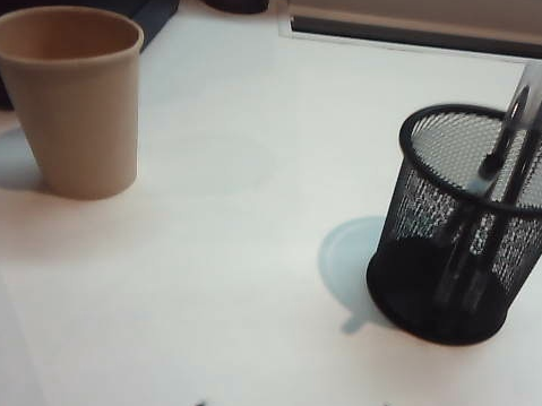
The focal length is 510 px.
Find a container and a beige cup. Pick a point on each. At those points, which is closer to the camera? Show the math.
Container: at (480, 226), depth ≈ 22.0 cm
Beige cup: at (67, 97), depth ≈ 26.1 cm
Comparison: 22.0 < 26.1
Answer: container
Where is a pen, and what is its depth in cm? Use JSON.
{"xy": [531, 144], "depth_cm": 25.8}
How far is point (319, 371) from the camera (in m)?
0.246
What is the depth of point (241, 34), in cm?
54.3
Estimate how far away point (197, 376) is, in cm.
23.5
